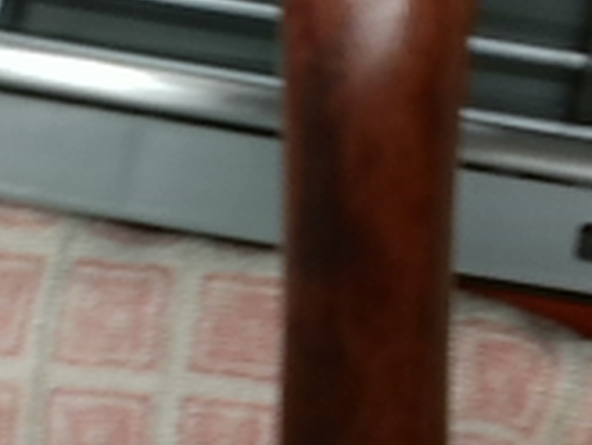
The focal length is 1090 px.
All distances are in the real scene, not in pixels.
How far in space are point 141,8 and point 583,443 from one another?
0.132 metres

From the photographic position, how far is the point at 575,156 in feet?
0.553

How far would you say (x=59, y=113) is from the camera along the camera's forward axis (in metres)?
0.161

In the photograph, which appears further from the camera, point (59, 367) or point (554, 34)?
point (554, 34)

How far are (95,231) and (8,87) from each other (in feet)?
0.117

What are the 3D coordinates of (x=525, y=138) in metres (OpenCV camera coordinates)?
(0.035, -0.013, 0.168)

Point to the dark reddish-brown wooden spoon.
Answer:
[385,220]

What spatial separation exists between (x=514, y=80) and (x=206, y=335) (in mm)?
101

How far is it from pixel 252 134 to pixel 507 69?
0.098m

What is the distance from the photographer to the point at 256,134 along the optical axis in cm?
16.6

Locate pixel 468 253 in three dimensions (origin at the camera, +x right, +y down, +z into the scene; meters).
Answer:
(0.026, 0.005, 0.170)

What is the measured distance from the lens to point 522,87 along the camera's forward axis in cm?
24.7

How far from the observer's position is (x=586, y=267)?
171mm

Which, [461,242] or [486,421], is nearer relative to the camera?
[461,242]

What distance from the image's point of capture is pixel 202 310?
0.186 meters

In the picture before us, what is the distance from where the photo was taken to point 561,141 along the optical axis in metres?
0.169

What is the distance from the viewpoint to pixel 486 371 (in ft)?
0.611

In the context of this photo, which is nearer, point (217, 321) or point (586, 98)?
point (217, 321)
